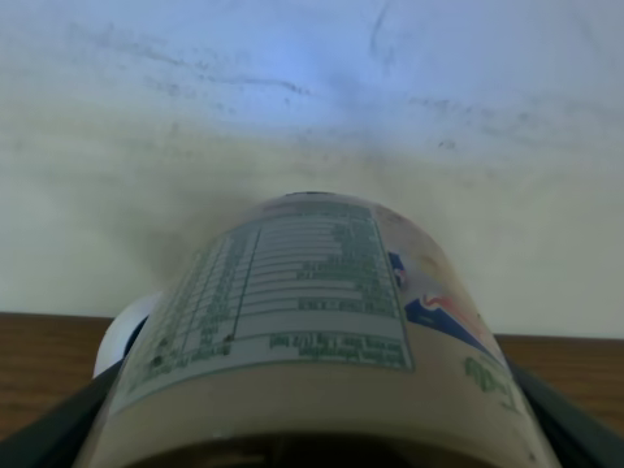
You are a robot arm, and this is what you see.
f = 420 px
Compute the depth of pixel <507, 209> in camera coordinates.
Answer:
0.187m
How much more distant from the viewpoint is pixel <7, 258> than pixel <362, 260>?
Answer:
0.098m
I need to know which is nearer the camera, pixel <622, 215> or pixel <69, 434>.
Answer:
pixel <69, 434>
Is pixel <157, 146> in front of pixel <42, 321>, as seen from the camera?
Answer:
yep
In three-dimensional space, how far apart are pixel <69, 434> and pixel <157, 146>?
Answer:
0.107m
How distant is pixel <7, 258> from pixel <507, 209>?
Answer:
0.217m
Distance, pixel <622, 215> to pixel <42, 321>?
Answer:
0.295m
